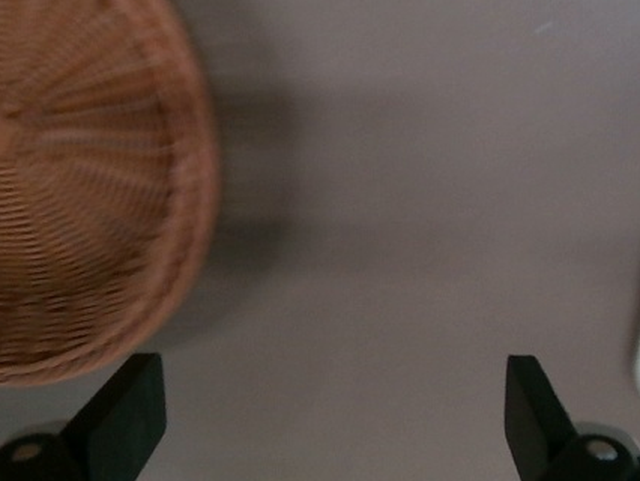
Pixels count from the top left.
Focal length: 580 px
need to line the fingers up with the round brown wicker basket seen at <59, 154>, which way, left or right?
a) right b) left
b

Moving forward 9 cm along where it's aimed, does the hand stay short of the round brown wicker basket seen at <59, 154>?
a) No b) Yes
b

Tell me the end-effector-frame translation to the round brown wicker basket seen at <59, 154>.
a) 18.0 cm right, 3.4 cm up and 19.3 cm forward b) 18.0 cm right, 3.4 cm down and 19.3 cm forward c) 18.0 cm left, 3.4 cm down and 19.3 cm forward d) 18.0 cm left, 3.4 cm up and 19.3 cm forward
d

